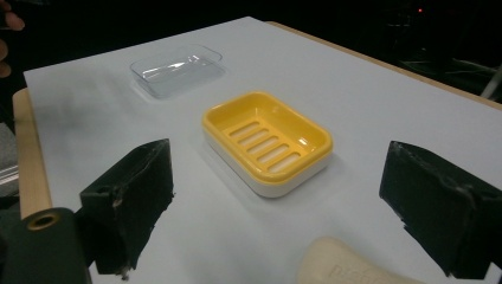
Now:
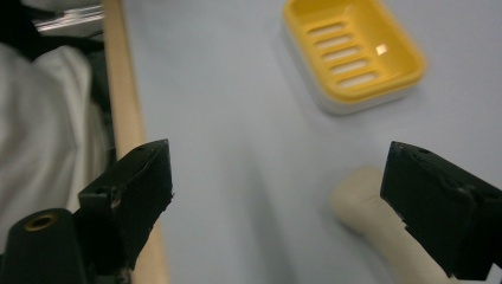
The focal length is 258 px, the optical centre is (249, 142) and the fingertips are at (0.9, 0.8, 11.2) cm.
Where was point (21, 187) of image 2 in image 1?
out of view
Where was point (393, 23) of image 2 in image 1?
[295, 112]
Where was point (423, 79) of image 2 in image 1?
[335, 147]
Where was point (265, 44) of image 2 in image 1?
[195, 153]
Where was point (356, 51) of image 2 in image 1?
[275, 140]
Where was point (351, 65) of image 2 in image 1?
[274, 152]
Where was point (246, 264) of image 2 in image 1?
out of view
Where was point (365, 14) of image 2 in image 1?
[271, 111]
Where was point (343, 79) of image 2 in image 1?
[272, 165]
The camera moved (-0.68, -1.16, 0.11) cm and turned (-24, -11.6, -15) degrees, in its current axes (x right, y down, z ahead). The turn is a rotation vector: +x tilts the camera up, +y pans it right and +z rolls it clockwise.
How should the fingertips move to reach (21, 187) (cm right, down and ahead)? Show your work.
Match in image 1: out of view, so can't triangulate
Estimated depth ≈ 21.9 cm
Right of the camera ≈ -19.6 cm
Down from the camera ≈ 3.9 cm
Offset = (right, down, depth) − fingertips = (-19.6, 3.9, 21.9) − (0.9, 0.8, 11.2) = (-20.5, 3.1, 10.7) cm
Between the fingers? no
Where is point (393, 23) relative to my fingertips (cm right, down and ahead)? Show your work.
Match in image 1: (295, 112)
Lens distortion: small, but the parallax is too slight for a reliable depth
Estimated depth ≈ 23.5 cm
Right of the camera ≈ 13.3 cm
Down from the camera ≈ -11.0 cm
Offset = (right, down, depth) − fingertips = (13.3, -11.0, 23.5) − (0.9, 0.8, 11.2) = (12.4, -11.8, 12.3) cm
Between the fingers? no
